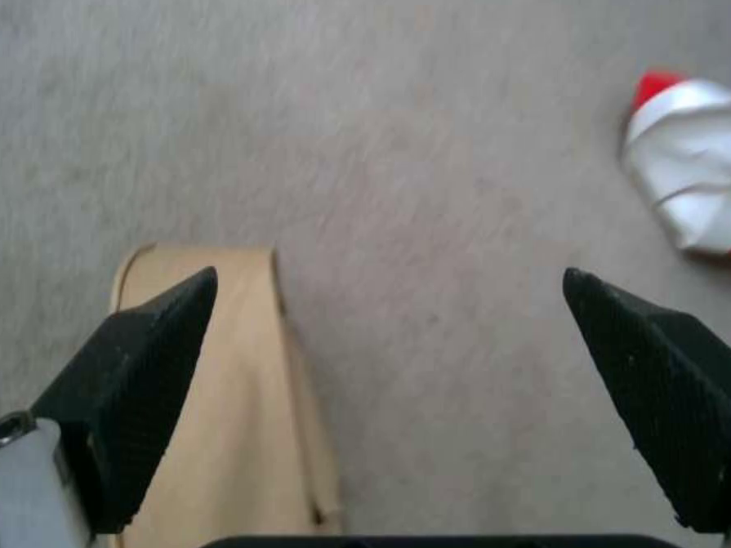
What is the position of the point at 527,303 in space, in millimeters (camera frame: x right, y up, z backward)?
(106, -15, -265)

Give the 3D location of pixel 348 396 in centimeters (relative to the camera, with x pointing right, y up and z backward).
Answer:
(-1.0, -5.0, -21.5)

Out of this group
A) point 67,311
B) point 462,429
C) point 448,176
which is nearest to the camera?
point 67,311

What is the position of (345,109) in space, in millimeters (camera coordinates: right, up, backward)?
(-14, 85, -273)

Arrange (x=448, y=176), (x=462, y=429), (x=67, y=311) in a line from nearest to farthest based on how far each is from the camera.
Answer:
1. (x=67, y=311)
2. (x=462, y=429)
3. (x=448, y=176)

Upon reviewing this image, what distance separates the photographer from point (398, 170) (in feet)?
0.882

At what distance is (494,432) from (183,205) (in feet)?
0.658

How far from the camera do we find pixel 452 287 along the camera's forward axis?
9.92 inches

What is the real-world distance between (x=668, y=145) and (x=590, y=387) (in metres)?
0.160

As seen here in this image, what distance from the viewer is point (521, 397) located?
0.242 m

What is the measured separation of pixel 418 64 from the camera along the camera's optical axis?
30.8cm

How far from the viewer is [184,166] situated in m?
0.226

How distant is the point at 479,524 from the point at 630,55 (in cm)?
37.4

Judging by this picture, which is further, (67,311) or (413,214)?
(413,214)

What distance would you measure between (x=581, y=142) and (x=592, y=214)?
0.052 meters

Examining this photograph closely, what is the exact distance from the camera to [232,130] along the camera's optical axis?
242 mm

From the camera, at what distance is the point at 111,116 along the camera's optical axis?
0.735ft

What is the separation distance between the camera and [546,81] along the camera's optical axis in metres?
0.345

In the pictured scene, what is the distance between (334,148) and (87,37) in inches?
6.21

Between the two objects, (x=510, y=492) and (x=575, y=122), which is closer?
(x=510, y=492)

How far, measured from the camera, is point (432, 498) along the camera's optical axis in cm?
21.0

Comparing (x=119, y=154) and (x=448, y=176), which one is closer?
(x=119, y=154)

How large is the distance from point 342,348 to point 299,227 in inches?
2.34
